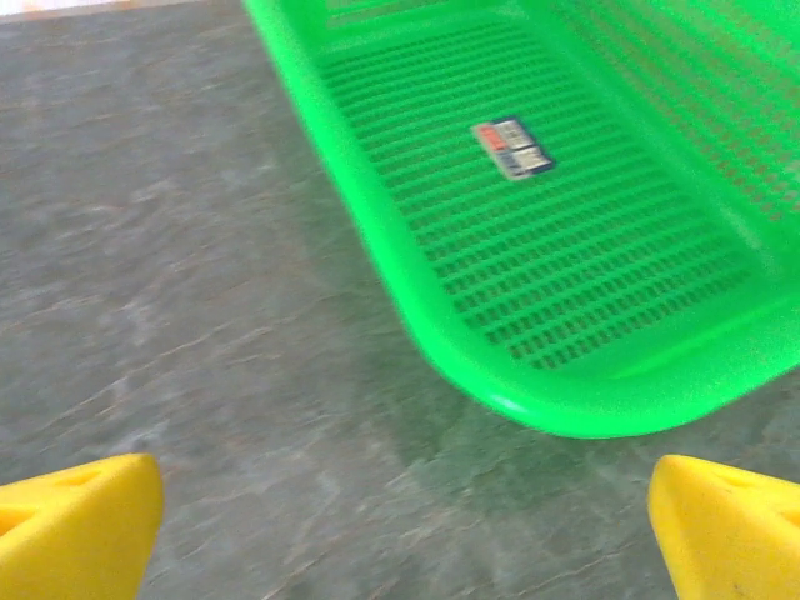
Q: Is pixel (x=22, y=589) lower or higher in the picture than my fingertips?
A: lower
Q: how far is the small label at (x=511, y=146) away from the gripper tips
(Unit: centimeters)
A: 26.8 cm
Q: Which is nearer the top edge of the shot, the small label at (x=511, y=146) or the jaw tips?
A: the small label at (x=511, y=146)
